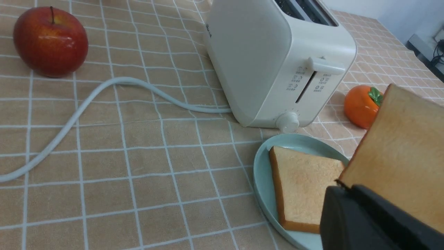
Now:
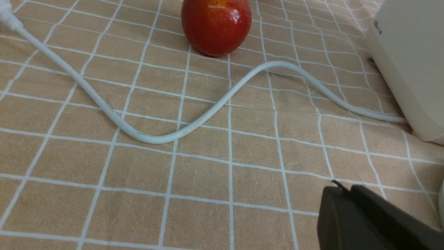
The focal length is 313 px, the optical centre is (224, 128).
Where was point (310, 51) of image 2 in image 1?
[156, 55]
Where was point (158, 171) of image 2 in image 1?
[12, 206]
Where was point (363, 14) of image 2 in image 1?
[205, 6]
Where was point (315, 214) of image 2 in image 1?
[156, 206]
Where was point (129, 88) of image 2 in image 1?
out of view
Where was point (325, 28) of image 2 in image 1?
[170, 28]
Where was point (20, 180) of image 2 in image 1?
out of view
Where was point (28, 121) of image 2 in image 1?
out of view
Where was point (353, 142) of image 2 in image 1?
[190, 138]
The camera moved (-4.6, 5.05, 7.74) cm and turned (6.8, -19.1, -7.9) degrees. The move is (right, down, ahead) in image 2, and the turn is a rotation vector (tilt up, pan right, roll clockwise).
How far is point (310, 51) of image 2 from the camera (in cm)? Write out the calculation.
In image 1: (156, 55)
Lens distortion: small
Corrected for the turn = (156, 55) rotated by (-6.8, 19.1, 7.9) degrees = (269, 93)
Disparity in y = 93 − 51 = 42 px
Pixels from centre = 93 − 128 = -35 px
Depth = (focal length × move down − pixels from centre × move ahead) / disparity = (313 × 5.05 − (-35) × 7.74) / 42 = (1580.65 − (-270.9)) / 42 = 1851.55 / 42 = 44.1 cm
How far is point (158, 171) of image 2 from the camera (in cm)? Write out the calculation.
In image 1: (12, 206)
Lens distortion: small
Corrected for the turn = (12, 206) rotated by (-6.8, 19.1, 7.9) degrees = (127, 212)
Disparity in y = 212 − 171 = 41 px
Pixels from centre = 212 − 128 = 84 px
Depth = (focal length × move down − pixels from centre × move ahead) / disparity = (313 × 5.05 − 84 × 7.74) / 41 = (1580.65 − 650.16) / 41 = 930.49 / 41 = 22.7 cm
